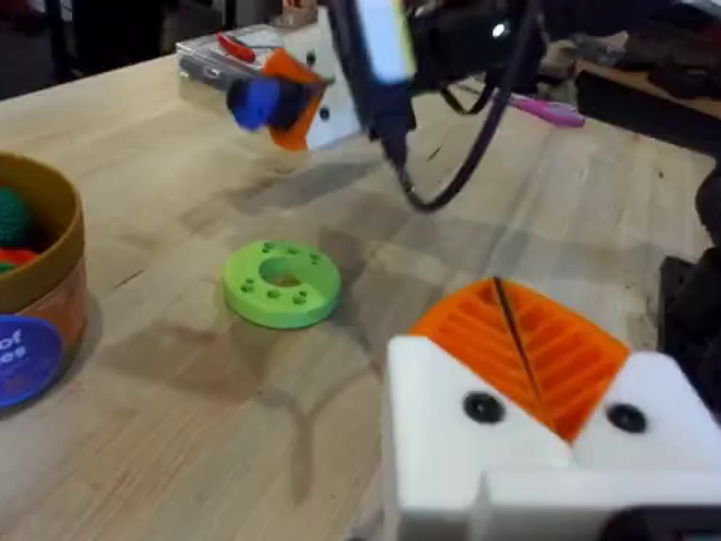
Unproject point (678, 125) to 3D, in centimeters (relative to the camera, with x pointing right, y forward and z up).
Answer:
(103.1, 177.5, 47.0)

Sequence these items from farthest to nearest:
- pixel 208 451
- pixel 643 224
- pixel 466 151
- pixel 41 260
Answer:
1. pixel 466 151
2. pixel 643 224
3. pixel 208 451
4. pixel 41 260

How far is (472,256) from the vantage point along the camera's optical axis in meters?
0.51

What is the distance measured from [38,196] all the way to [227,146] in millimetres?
284

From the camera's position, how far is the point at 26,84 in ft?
8.22

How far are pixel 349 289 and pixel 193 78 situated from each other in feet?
1.49

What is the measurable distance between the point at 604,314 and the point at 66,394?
1.364 feet

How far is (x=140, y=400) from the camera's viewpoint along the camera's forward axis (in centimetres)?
32.6

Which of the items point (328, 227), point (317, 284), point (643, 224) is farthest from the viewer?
point (643, 224)

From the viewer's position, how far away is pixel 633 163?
0.77 m

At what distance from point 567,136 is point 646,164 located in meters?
0.12

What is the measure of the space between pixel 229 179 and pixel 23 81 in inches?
100.68

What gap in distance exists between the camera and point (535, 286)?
493 millimetres

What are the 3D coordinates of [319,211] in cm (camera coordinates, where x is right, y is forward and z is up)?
(-4.0, 53.0, 5.7)

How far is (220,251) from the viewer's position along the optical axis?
45.3 cm

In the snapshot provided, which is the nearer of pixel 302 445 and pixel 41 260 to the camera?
pixel 41 260

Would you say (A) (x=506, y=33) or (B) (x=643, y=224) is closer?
(A) (x=506, y=33)

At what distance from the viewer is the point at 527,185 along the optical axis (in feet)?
2.15

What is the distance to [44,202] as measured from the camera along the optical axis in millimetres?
336

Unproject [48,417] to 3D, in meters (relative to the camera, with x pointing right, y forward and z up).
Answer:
(-0.175, 0.307, -0.082)

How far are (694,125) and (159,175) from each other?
183.7 cm

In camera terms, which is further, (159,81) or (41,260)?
(159,81)

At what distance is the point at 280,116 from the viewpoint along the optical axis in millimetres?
460
